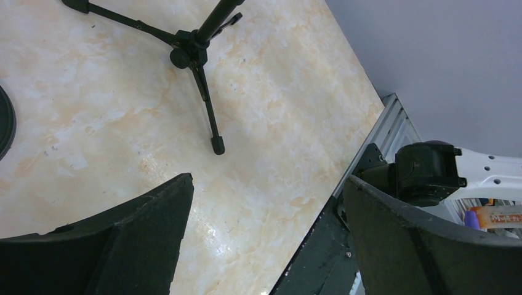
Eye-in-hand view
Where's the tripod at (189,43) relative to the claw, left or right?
left
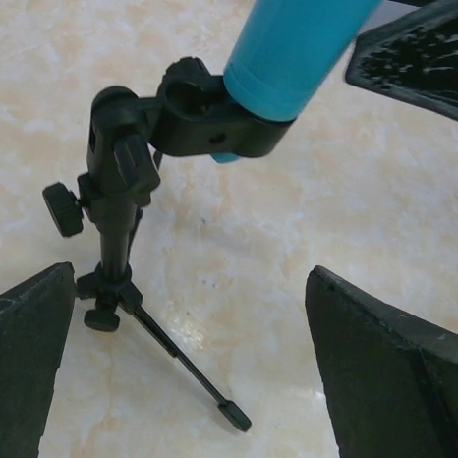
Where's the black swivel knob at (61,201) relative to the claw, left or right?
left
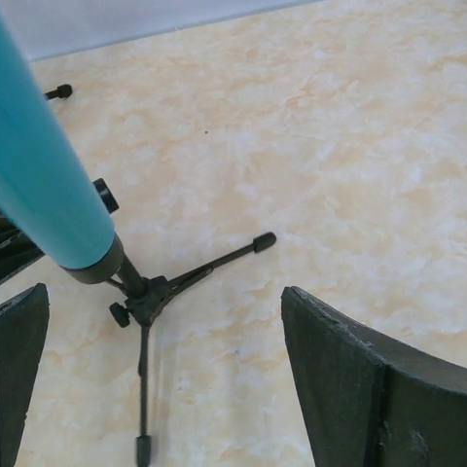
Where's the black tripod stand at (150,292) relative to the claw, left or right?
left
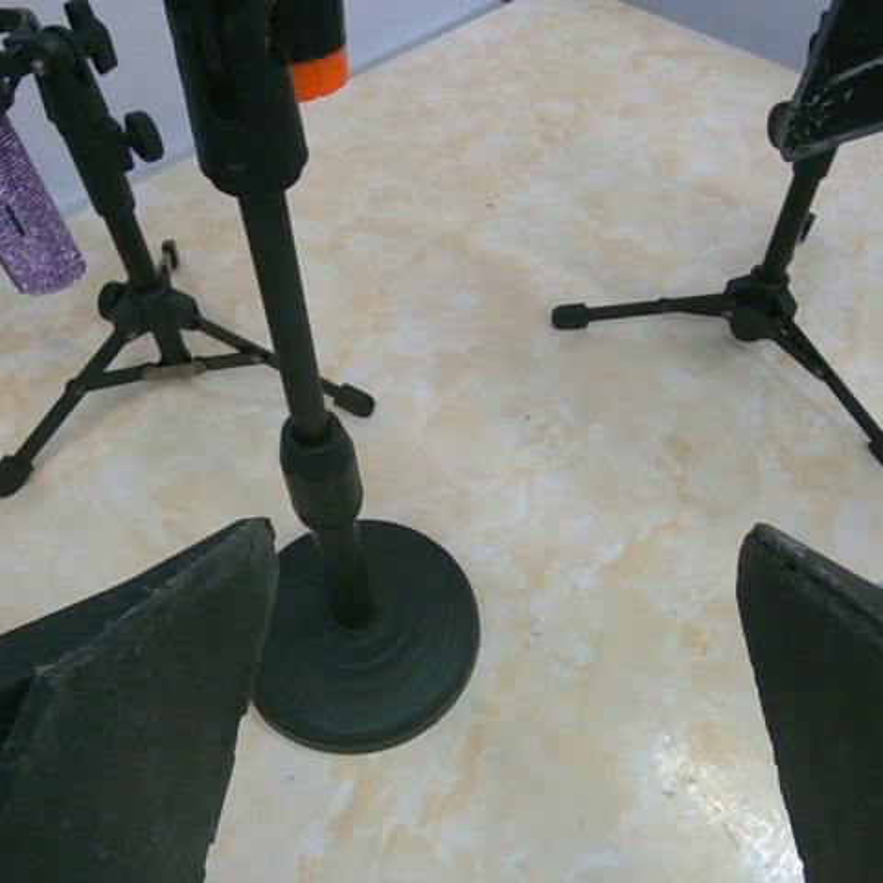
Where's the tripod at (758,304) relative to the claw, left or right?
right
